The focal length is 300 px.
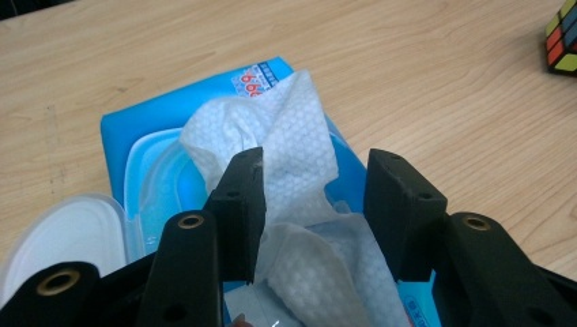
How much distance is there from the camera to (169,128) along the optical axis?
0.152m

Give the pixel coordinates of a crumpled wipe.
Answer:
[286, 143]

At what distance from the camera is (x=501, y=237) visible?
6.3 cm

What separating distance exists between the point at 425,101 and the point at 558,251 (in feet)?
0.430

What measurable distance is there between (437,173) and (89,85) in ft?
1.018

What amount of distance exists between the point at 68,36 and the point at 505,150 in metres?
0.437

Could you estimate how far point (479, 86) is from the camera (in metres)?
0.246

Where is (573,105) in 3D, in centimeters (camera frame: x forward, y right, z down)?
(22.9, 22.4, -4.5)

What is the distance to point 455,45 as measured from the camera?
0.276 metres

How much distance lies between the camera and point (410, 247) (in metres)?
0.077

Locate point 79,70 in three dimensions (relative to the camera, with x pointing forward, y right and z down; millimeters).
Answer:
(290, -206, -92)

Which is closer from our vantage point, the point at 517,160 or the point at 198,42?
the point at 517,160

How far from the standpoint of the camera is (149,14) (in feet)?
1.117

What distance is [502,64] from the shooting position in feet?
0.849

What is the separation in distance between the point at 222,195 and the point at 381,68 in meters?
0.234

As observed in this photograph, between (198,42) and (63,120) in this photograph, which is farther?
(198,42)

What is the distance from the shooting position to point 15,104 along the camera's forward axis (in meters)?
0.267

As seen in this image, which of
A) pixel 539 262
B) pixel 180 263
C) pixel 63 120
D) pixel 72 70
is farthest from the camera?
pixel 72 70
